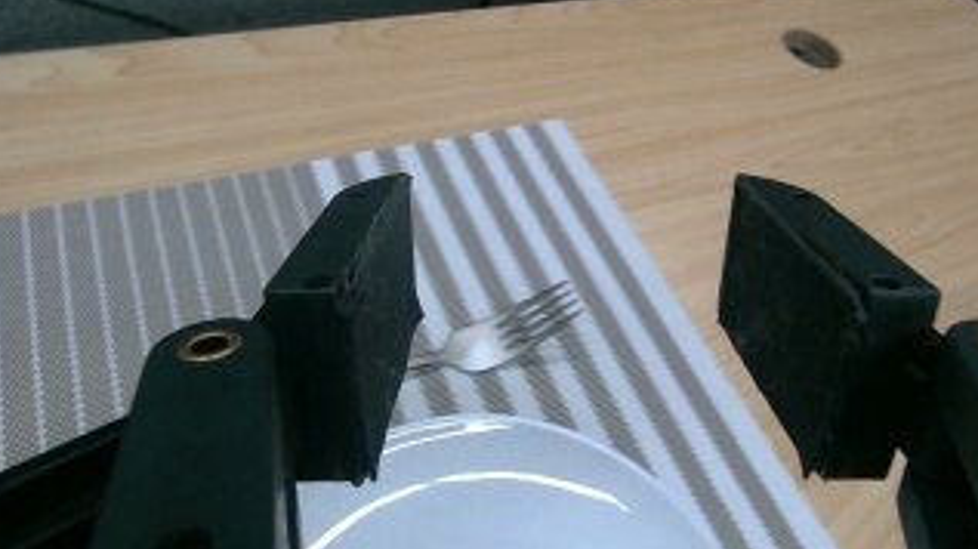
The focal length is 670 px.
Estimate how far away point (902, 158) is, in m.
0.461
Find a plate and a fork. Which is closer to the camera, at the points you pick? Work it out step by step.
Plate: pixel (526, 532), depth ≈ 25.8 cm
Fork: pixel (504, 337), depth ≈ 31.1 cm
Compare the depths: 25.8 < 31.1
Closer to the camera: plate
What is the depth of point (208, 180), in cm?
33.2
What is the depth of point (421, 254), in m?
0.330
